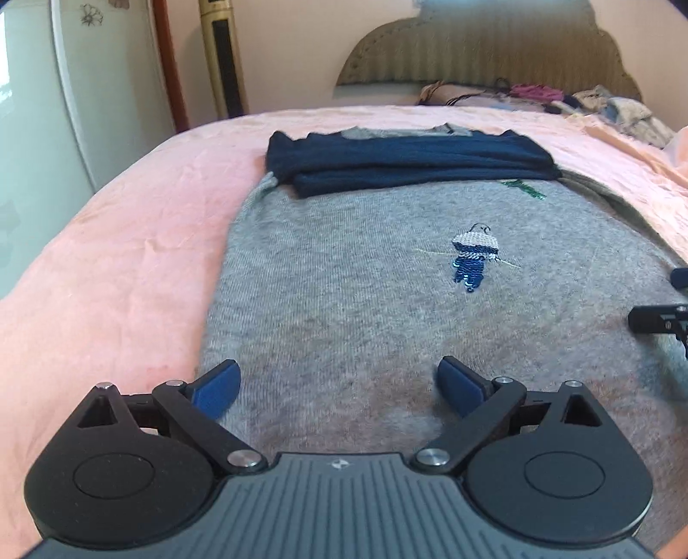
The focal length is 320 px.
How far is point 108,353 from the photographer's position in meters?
0.155

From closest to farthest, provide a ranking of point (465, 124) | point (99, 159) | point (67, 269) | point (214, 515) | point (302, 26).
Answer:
point (214, 515) → point (67, 269) → point (465, 124) → point (99, 159) → point (302, 26)

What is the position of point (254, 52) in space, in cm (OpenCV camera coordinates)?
(-34.8, -100.3, 107.3)

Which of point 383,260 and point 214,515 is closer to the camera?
point 214,515

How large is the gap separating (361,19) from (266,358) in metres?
1.453

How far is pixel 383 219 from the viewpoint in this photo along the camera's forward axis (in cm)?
23.5

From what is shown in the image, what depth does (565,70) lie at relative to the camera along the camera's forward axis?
42.09 inches

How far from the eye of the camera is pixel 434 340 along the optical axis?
14.7 cm

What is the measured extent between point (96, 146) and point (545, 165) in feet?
3.407

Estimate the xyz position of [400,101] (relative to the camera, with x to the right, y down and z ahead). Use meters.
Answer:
(0.292, -0.838, 1.259)

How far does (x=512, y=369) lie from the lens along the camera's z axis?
0.426 feet

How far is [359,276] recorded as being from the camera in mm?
187

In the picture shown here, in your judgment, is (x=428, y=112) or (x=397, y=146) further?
(x=428, y=112)

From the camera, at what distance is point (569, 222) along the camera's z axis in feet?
0.722

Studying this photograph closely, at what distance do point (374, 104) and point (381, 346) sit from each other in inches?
55.40

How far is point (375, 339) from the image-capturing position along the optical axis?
0.151 meters

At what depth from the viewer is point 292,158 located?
1.032 feet

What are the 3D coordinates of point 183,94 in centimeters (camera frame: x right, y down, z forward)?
(-69.5, -87.9, 115.1)

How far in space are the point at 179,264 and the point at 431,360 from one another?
18.3 cm

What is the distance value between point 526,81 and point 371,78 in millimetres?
816

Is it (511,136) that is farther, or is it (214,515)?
(511,136)

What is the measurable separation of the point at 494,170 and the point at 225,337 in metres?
0.308

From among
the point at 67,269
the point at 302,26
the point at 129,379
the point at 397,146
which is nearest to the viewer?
the point at 129,379
